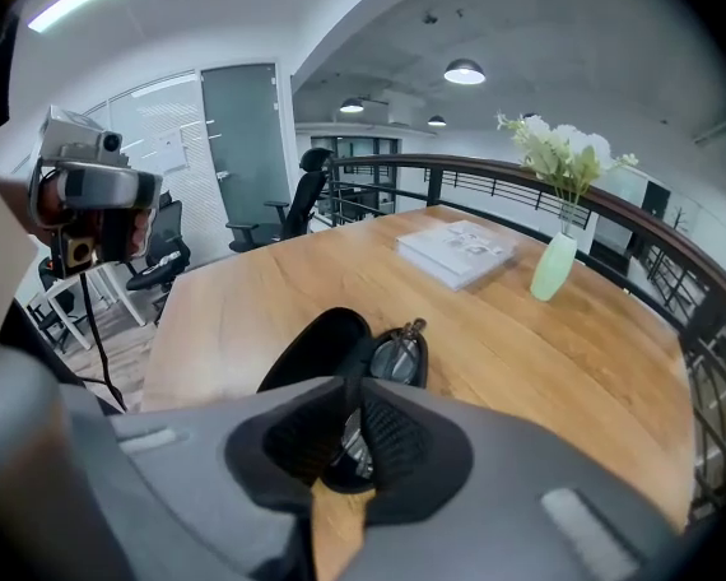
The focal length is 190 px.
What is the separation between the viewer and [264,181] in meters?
2.095

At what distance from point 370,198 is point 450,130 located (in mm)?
3354

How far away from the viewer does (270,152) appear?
1952 millimetres

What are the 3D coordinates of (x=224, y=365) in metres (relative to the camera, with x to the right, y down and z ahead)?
(-0.183, 0.102, 0.214)

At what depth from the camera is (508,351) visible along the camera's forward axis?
229mm

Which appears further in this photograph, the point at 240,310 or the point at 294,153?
the point at 294,153

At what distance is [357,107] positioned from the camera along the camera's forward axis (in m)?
3.447

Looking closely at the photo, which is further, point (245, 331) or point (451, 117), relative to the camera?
point (451, 117)

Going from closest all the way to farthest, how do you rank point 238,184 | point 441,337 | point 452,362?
point 452,362
point 441,337
point 238,184

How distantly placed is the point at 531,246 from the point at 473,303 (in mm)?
421

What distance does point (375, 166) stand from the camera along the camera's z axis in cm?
126.3

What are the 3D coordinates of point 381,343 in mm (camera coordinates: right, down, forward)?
(22, 63, 226)

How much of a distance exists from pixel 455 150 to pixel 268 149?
557.9 centimetres

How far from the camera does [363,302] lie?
313mm

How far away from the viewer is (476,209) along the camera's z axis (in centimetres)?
78.6

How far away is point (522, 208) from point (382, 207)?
4.256 metres

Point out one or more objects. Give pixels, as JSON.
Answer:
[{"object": "glasses", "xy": [394, 357]}]

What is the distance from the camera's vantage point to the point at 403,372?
0.589 ft
